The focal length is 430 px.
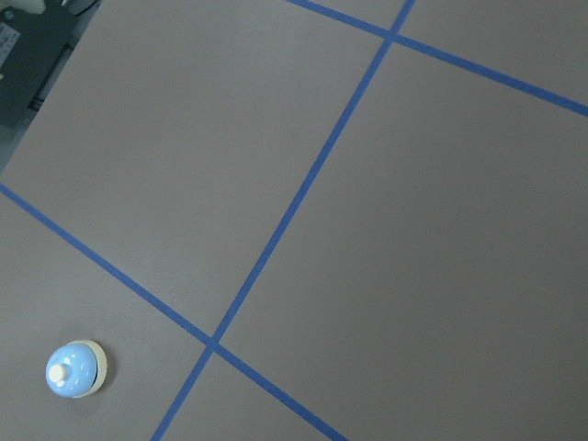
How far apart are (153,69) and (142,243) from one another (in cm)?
23.0

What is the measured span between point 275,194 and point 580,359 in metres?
0.336

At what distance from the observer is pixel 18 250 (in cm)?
57.1

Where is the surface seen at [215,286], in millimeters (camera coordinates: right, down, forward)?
(-90, 73, 487)

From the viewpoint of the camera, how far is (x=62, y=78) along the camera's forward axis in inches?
23.62

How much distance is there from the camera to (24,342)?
546 mm

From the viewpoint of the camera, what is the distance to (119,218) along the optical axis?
0.537 m

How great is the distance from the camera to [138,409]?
488mm

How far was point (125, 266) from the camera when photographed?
524mm

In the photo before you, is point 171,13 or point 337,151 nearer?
point 337,151

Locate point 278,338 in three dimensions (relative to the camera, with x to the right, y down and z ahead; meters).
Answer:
(-0.016, 0.125, 0.458)

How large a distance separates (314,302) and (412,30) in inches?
12.56

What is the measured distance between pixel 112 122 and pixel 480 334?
50.7cm

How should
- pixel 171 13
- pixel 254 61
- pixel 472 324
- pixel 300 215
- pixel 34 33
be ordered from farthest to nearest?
pixel 34 33, pixel 171 13, pixel 254 61, pixel 300 215, pixel 472 324

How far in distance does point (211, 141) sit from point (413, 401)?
364 mm

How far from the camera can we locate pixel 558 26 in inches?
17.04

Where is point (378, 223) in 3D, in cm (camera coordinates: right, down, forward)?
(9.0, 0.1, 45.0)

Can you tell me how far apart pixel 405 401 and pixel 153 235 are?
337mm

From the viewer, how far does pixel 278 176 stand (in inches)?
19.26

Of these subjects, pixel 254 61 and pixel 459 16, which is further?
pixel 254 61

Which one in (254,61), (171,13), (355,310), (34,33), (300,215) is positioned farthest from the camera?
(34,33)

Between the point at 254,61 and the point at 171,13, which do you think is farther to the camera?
the point at 171,13

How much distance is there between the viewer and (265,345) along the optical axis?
1.509 feet
